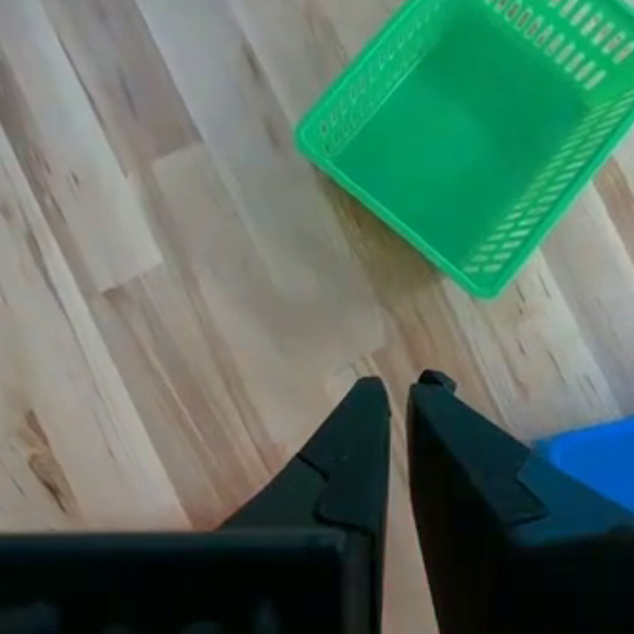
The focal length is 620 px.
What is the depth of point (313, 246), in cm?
32.0
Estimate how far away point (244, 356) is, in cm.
31.1
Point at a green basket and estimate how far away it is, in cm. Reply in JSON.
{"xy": [480, 107], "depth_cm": 33.2}
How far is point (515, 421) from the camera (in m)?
0.322
